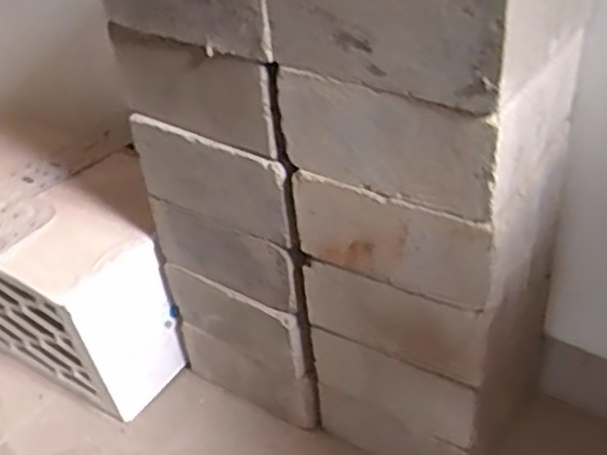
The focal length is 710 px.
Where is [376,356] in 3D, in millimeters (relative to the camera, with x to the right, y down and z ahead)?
(74, 131, 720)

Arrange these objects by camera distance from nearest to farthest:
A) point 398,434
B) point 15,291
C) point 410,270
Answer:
point 410,270, point 398,434, point 15,291

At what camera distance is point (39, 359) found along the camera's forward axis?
961 millimetres

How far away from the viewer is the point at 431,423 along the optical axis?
0.730 m

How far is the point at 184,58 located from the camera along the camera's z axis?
64.8 centimetres

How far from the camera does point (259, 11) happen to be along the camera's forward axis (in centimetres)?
56.1

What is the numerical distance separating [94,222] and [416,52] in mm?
528

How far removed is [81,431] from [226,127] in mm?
499

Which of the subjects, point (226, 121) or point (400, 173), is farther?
point (226, 121)

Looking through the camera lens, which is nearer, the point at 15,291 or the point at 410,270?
the point at 410,270

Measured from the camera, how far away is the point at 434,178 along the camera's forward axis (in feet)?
1.814

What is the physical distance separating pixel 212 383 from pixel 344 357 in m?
0.257

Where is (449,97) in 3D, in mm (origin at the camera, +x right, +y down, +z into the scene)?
(104, -92, 502)

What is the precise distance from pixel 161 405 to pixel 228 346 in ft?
0.464

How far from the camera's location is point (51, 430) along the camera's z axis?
0.957 meters

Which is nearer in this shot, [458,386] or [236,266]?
[458,386]

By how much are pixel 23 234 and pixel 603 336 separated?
693 mm

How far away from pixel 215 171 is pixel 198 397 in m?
0.366

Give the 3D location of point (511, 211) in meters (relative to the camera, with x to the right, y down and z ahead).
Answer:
(0.168, -0.013, 0.566)

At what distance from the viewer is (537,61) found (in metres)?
0.513

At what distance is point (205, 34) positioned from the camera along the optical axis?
606 mm

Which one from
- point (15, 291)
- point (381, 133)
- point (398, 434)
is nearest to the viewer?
point (381, 133)

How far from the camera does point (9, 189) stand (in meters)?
0.958
